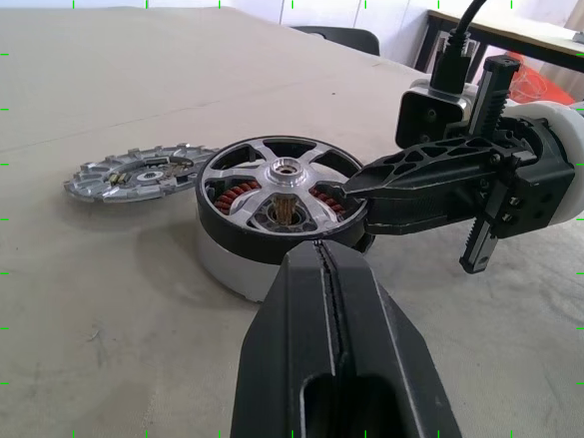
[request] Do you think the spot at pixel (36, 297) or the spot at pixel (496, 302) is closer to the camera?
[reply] the spot at pixel (36, 297)
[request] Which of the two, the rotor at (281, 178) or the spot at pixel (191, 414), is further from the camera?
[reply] the rotor at (281, 178)
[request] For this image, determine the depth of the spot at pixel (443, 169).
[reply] 0.166 m
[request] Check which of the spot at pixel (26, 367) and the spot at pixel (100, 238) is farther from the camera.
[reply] the spot at pixel (100, 238)
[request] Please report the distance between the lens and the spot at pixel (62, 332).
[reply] 0.144 m
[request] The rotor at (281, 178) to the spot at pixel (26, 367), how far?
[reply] 0.119 m
